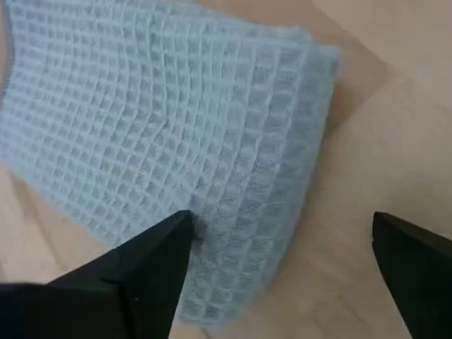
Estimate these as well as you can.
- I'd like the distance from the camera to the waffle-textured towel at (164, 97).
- approx. 5.4 inches
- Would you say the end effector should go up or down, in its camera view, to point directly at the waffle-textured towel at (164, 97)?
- up
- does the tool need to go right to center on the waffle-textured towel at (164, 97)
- no
